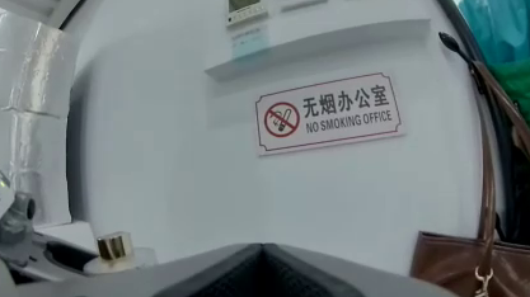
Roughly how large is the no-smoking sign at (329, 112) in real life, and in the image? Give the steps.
Physical size ≈ 24.6 cm
Edges: (257, 124), (396, 102)
Apparent size = sqrt((396 - 257)^2 + (124 - 102)^2) = 141 px
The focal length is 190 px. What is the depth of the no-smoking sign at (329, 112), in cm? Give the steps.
Distance = focal length * physical size / apparent size = 190 * 24.6 / 141 = 33.1 cm
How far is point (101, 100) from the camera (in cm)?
54.4
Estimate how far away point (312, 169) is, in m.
0.315
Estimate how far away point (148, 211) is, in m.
0.425
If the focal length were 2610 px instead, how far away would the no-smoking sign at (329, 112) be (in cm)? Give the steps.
Distance = focal length * physical size / apparent size = 2610 * 24.6 / 141 = 455.4 cm
